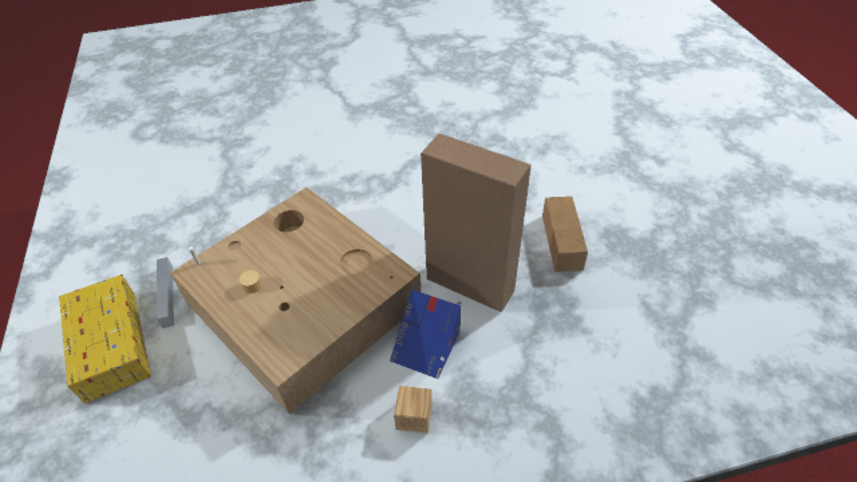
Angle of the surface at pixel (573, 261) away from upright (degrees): 0 degrees
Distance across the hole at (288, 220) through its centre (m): 0.039 metres
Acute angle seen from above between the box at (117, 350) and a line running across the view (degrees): 64 degrees
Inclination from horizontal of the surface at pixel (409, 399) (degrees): 0 degrees
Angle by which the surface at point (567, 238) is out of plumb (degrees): 90 degrees
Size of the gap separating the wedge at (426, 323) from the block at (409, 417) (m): 0.030 metres
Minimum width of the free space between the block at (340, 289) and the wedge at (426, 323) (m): 0.006 metres
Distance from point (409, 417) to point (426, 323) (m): 0.115 metres
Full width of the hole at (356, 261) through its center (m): 0.039 metres
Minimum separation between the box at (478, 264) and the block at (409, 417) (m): 0.146 metres
